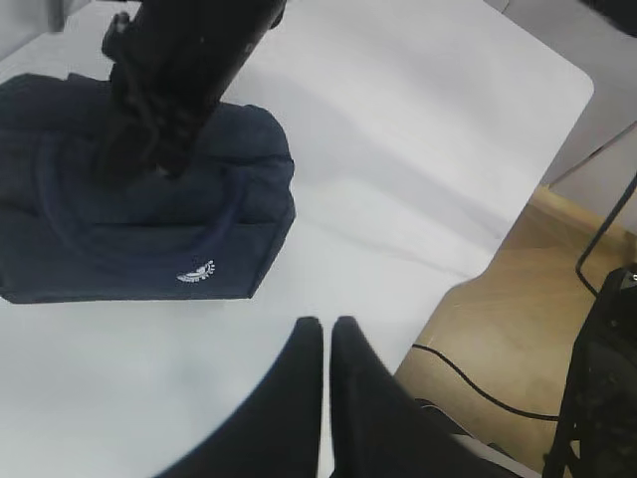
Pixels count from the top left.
<question>What is the depth value of the point at [354, 249] in cm?</question>
<answer>56.4 centimetres</answer>
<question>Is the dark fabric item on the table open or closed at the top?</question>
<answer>Open at the top</answer>
<question>The point at pixel [607, 399]: more than 30 centimetres from the lens or not? (Y/N)</question>
<answer>Y</answer>
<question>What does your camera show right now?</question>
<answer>A dark navy fabric bag or bin with a small white logo sits on a white table, with black robot parts around it and a brown floor with a black cable to the right.</answer>
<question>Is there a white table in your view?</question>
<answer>Yes, there is a white table in view.</answer>
<question>Checking: how far is the bag at pixel [139, 228] from the point at pixel [607, 399] in cm?</question>
<answer>52.0 centimetres</answer>
<question>Is the bag at pixel [139, 228] in excess of 10 centimetres from the lens? (Y/N)</question>
<answer>Y</answer>
